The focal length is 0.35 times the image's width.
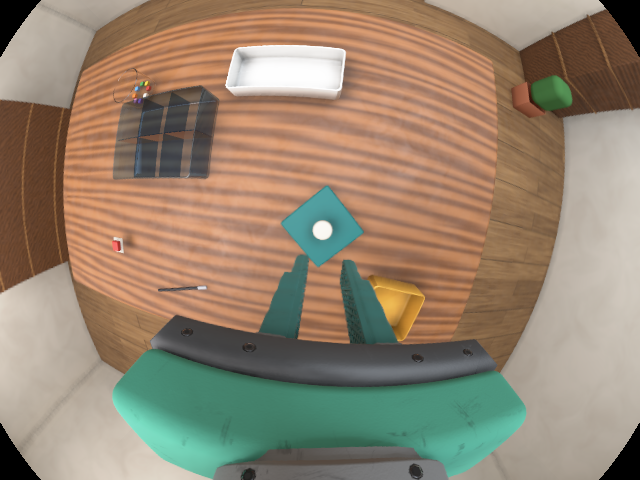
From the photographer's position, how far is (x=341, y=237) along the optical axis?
435 millimetres

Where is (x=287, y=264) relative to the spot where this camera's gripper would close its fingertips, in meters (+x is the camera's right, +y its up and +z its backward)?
(-0.072, -0.024, -0.251)

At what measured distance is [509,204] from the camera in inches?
45.27

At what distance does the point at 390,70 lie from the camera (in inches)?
14.08

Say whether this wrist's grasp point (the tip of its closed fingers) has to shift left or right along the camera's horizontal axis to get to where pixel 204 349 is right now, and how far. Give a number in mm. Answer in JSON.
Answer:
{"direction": "left", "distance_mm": 42}

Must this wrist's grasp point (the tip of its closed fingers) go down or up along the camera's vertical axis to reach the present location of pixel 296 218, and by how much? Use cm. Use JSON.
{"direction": "up", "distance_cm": 6.9}

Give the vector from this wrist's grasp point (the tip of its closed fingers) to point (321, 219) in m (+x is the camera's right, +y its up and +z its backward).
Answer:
(-0.001, 0.067, -0.221)

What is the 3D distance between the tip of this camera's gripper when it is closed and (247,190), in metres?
0.291

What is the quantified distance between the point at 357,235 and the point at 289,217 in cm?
13.8

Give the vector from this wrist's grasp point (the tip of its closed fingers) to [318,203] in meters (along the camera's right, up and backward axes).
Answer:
(-0.007, 0.097, -0.213)

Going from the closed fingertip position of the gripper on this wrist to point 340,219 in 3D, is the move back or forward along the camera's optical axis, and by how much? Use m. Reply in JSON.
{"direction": "forward", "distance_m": 0.221}

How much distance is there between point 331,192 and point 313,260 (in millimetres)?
140

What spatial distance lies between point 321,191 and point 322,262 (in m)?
0.142

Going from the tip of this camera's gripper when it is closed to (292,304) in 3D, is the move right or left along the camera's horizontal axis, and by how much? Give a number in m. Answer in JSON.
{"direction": "left", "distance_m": 0.019}

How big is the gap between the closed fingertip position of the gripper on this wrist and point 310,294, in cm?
28.4

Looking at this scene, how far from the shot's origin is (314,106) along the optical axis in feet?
1.253

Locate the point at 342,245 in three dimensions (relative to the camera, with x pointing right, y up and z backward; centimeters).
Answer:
(4.5, -1.1, -43.9)

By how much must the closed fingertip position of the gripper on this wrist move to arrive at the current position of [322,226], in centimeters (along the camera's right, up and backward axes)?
(0.0, 5.2, -19.6)

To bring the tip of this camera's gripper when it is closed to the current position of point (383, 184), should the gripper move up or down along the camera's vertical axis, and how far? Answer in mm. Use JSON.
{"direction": "up", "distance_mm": 137}

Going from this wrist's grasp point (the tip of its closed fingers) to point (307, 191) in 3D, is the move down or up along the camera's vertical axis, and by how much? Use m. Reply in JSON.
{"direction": "up", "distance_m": 0.121}
